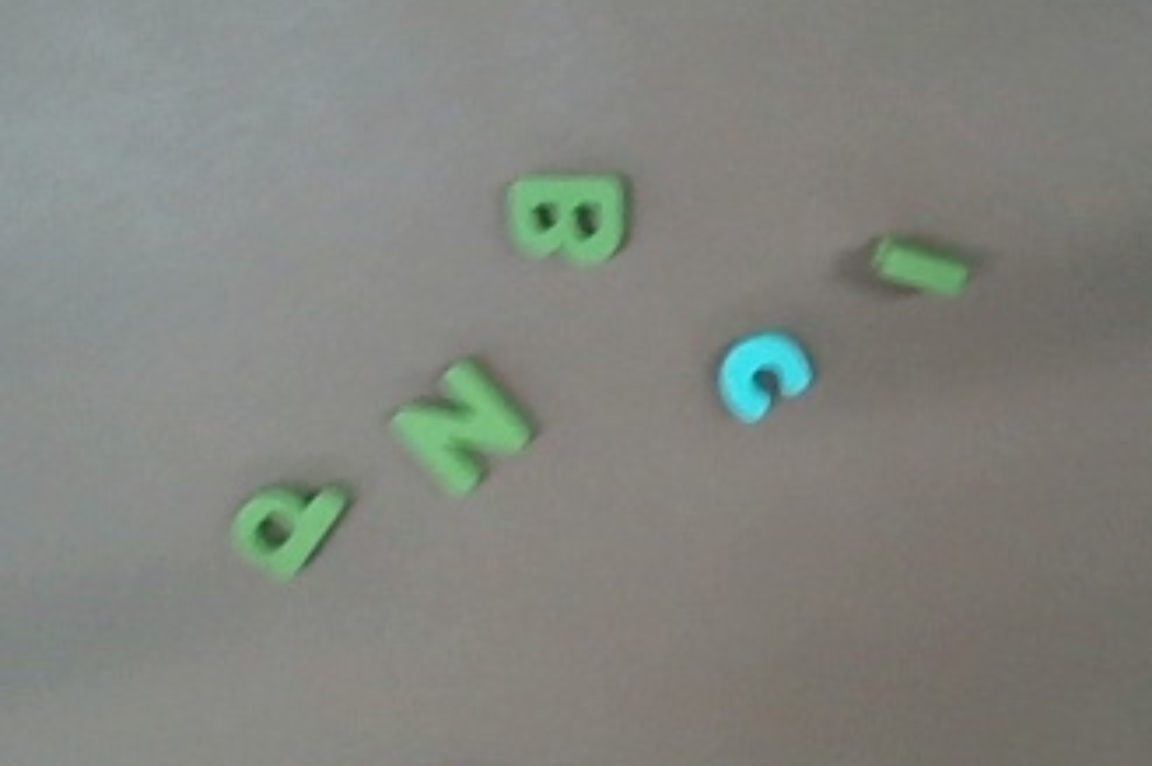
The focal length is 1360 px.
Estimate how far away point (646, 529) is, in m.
0.43
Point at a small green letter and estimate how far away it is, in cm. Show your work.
Pixel: (474, 424)
Edge pixels: (420, 465), (503, 395)
Apparent span = sqrt((503 - 420)^2 + (465 - 395)^2) = 109 px
Physical span ≈ 3.5 cm
Depth = focal length * physical span / apparent span = 1360 * 3.5 / 109 = 43.7 cm
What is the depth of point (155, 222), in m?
0.40
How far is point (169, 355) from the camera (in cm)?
41.3
